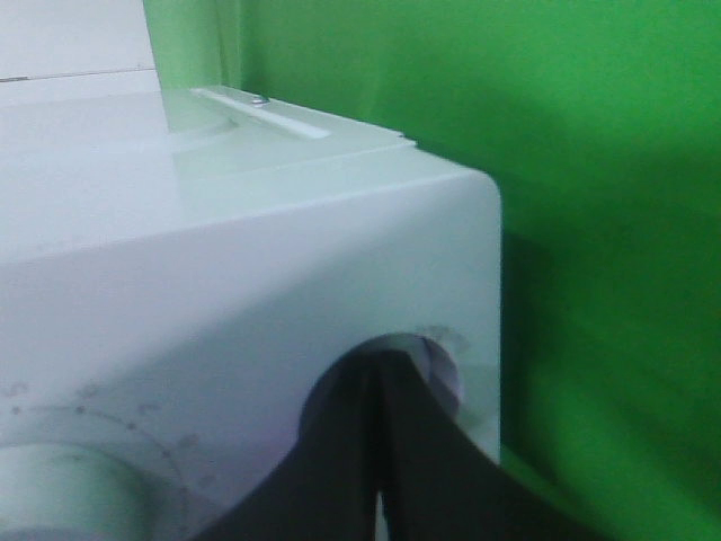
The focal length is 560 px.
What depth would a depth sensor at the camera report for the dial at x=52, y=497? [centimetres] Return JSON.
Answer:
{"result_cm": 7.8}
Tell me if the small round control at x=447, y=378 is nearer to the camera than 22 centimeters. Return JSON.
Answer:
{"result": true}
From the small round control at x=447, y=378, how far is the dial at x=52, y=497? [centimetres] Return JSON.
Answer:
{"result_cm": 7.1}
